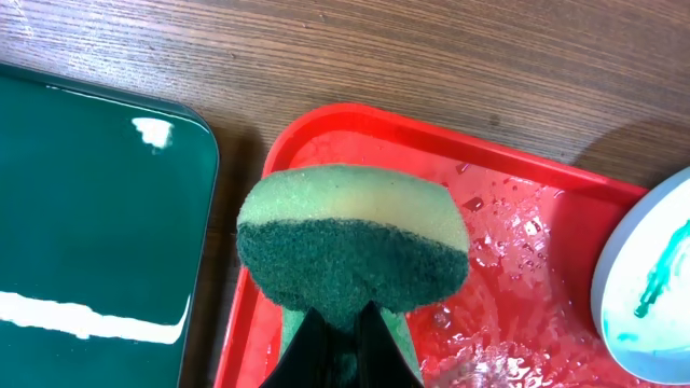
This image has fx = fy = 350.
dark green tray pixel ... (97, 216)
more remote of the spot at pixel (480, 27) and the green-and-yellow sponge located at (349, 248) ... The spot at pixel (480, 27).
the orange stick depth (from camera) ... Not in view.
distance from camera to the spot at pixel (266, 222) ... 8.0cm.
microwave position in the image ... Not in the image.
